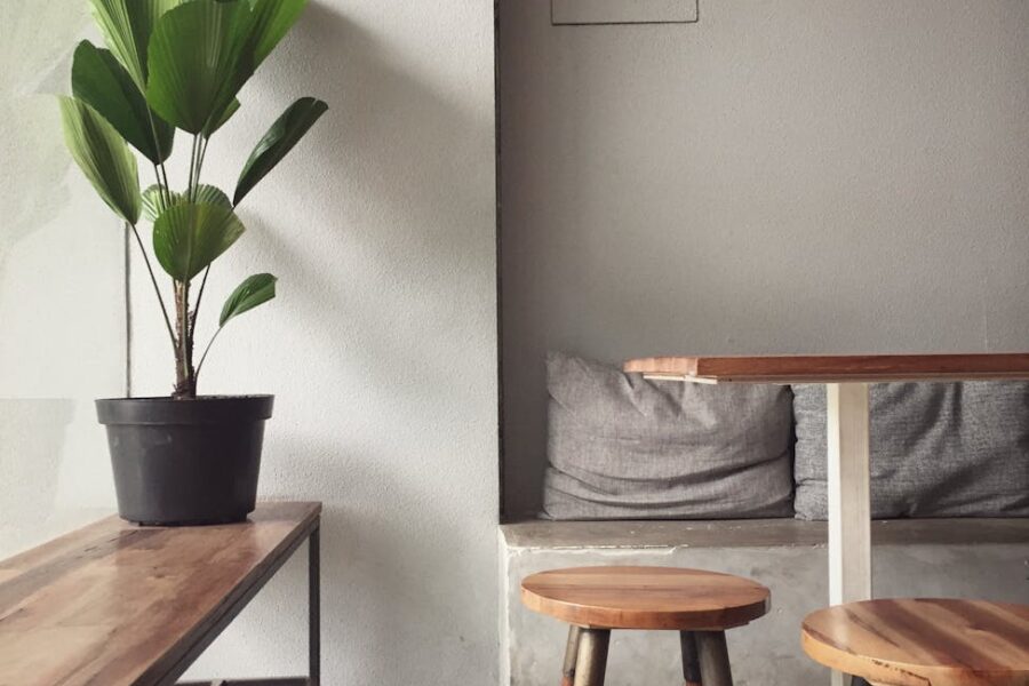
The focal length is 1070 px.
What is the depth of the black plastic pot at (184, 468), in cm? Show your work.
Edge pixels: (95, 410), (273, 410)
Actual span ≈ 34.9 cm
Span in pixels = 273 − 95 = 178 px
Depth = focal length × actual span / span in pixels = 1070 × 34.9 / 178 = 209.8 cm
